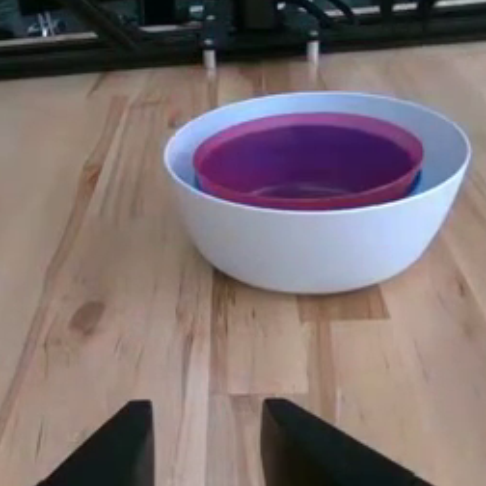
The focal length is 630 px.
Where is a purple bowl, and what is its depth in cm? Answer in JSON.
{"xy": [288, 161], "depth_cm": 38.5}
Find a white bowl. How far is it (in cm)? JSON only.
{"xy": [309, 253], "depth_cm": 29.8}
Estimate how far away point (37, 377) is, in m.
0.30
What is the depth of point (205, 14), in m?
0.69
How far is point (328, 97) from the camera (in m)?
0.39
